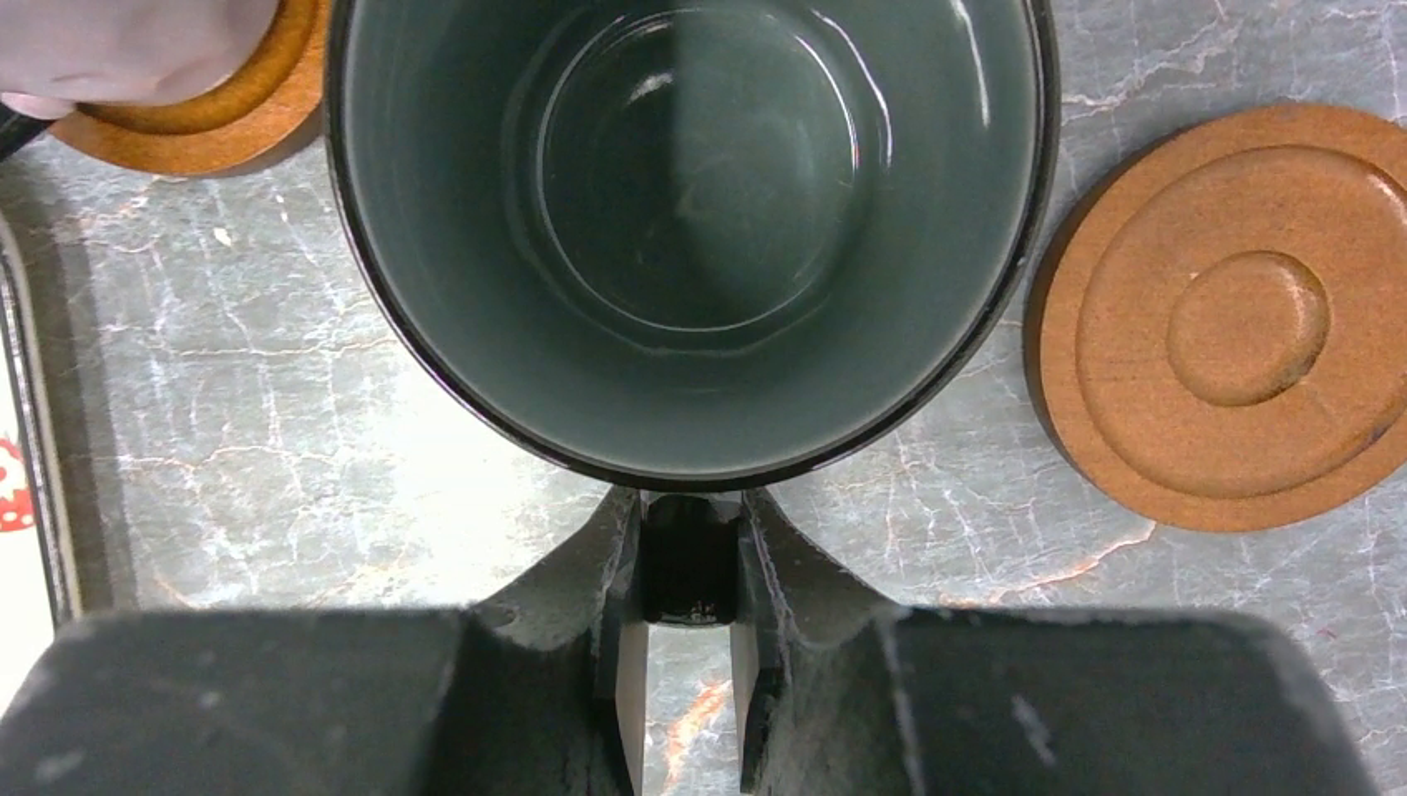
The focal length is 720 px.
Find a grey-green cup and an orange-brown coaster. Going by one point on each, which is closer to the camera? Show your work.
Grey-green cup: at (691, 199), depth ≈ 16.5 cm
Orange-brown coaster: at (1218, 315), depth ≈ 18.7 cm
Comparison: 16.5 < 18.7
Answer: grey-green cup
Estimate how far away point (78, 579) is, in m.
0.223
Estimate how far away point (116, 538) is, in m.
0.223
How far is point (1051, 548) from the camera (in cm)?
20.9
